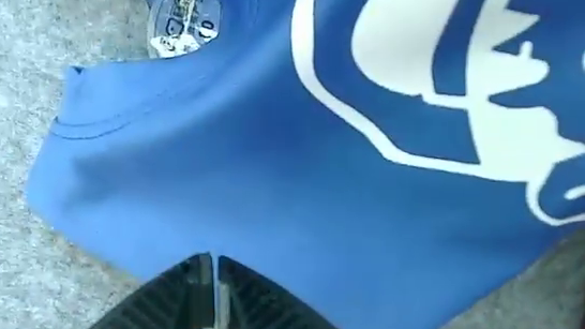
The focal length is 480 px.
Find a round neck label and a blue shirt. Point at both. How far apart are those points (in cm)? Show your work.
Round neck label: pixel (183, 25), depth ≈ 16.1 cm
Blue shirt: pixel (372, 138), depth ≈ 14.3 cm
Offset in the image plane ≈ 7.0 cm
Depth offset = 16.1 − 14.3 = 1.8 cm
Straight-line distance = √(offset in the image plane² + depth offset²) = √(7.0² + 1.8²) = 7.2 cm
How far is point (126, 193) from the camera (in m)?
0.163
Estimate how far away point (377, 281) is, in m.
0.164
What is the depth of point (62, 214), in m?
0.172
